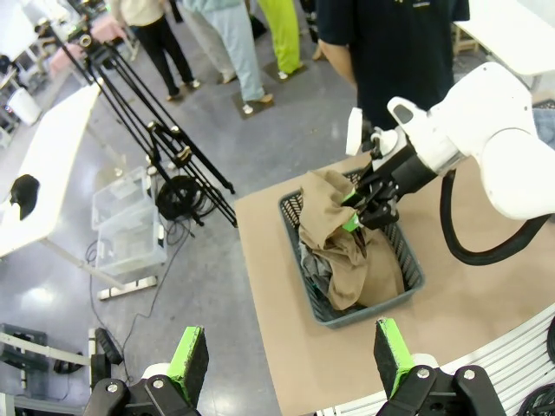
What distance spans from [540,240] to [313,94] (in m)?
1.82

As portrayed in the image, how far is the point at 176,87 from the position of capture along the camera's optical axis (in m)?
2.46

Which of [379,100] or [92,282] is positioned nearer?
[379,100]

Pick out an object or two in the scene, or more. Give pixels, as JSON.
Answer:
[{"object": "basket", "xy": [347, 261]}]

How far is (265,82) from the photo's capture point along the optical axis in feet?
7.50

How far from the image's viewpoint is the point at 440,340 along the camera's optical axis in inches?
22.52

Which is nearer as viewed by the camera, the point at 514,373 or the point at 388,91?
the point at 514,373

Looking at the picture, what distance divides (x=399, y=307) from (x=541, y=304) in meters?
0.37

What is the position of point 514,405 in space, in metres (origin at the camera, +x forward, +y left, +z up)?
(0.456, -0.537, -0.432)

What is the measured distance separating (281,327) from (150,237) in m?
1.38

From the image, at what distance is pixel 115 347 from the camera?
63.74 inches

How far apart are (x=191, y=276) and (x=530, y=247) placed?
1608mm

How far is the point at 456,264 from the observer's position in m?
0.64

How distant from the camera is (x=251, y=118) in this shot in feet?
7.02

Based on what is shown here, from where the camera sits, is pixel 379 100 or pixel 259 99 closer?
pixel 379 100

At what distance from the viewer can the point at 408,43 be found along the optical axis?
65.1 cm

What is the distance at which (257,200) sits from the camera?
2.746ft

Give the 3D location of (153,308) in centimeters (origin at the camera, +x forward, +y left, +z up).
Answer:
(169.4, 70.9, -56.3)
